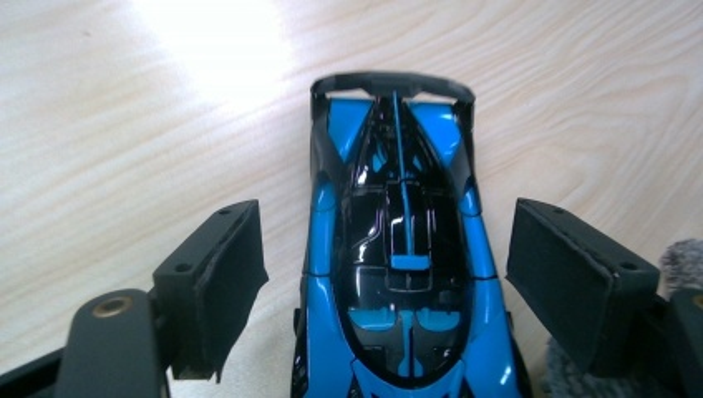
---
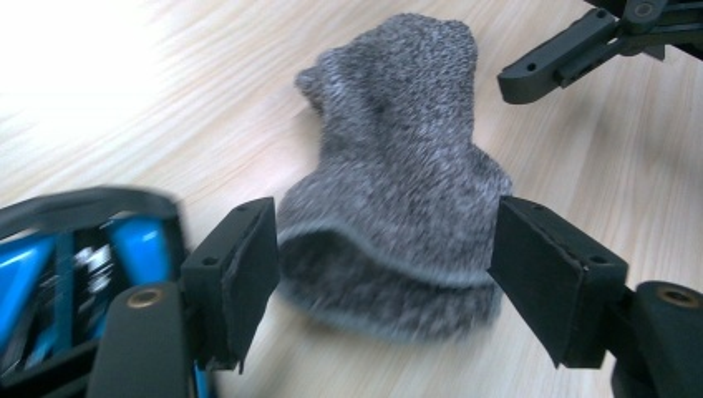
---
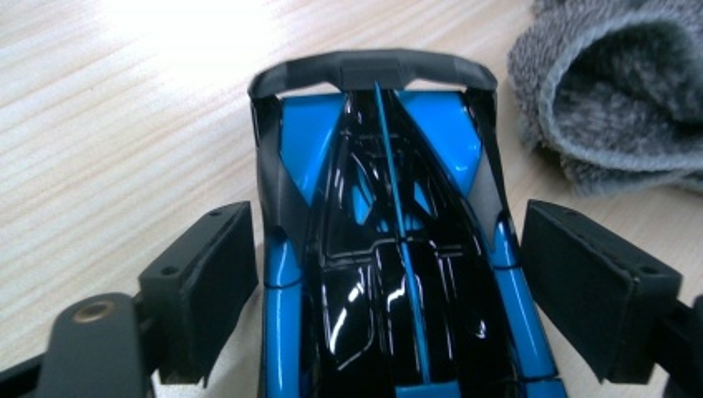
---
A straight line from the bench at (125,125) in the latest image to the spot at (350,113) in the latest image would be 93 mm long.
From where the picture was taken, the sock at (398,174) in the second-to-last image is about 142 mm away.
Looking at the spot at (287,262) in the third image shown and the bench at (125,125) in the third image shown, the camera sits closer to the spot at (287,262) in the third image shown.
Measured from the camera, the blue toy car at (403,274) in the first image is 114 mm away.
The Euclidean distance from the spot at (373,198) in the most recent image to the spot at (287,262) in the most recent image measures 23 mm.
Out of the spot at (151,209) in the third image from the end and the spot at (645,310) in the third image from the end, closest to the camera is the spot at (645,310) in the third image from the end.
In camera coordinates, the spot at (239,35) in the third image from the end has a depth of 216 mm.
